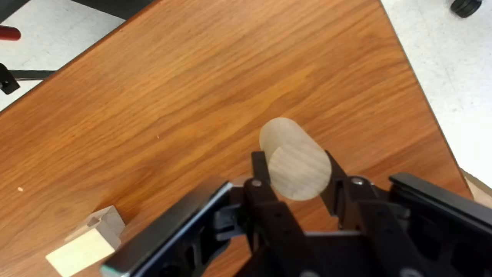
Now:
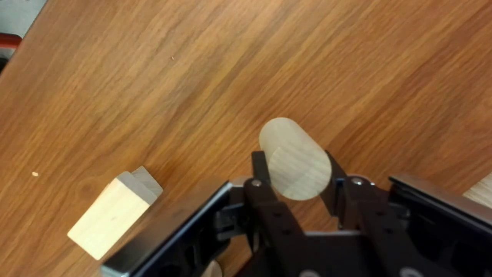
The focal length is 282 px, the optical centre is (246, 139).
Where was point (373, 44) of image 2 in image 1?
hidden
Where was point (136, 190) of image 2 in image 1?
[107, 237]
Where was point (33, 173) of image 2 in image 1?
[18, 188]
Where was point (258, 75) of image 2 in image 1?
[217, 165]
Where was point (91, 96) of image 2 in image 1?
[85, 145]
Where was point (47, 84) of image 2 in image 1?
[50, 126]
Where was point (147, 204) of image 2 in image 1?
[113, 249]
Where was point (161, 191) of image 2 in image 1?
[123, 227]
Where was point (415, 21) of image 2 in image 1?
hidden
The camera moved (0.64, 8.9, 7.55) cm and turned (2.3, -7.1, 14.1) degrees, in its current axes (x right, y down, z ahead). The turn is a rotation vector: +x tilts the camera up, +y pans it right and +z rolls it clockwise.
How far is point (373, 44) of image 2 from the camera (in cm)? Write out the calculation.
In image 1: hidden, so can't triangulate
Estimated depth ~ 20.1 cm
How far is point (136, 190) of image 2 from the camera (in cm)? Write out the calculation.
In image 1: (107, 237)
Lens distortion: small
With the camera's turn undone = (107, 237) rotated by (-2.3, 7.1, -14.1) degrees = (174, 271)
Disparity in y = 271 - 190 = 81 px
Pixels from centre = 271 - 139 = 132 px
Depth = (focal length * move down - pixels from centre * move ahead) / disparity = (282 * 8.9 - 132 * 7.55) / 81 = (2509.8 - 996.6) / 81 = 1513.2 / 81 = 18.7 cm
